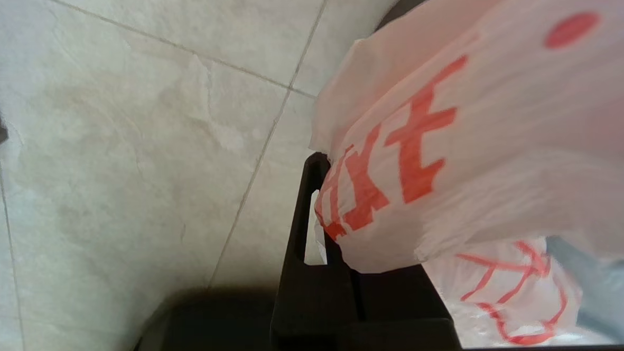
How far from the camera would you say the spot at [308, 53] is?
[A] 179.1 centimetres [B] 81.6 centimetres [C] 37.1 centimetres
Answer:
C
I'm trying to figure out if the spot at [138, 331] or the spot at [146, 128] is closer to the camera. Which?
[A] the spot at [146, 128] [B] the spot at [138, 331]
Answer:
A
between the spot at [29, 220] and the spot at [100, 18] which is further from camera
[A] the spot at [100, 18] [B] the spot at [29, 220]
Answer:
B
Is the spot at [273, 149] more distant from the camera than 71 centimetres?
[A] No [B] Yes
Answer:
A
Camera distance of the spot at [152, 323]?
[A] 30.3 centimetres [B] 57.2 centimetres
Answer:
B
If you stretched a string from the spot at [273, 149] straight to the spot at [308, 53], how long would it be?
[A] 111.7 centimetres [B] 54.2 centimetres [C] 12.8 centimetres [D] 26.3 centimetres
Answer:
C
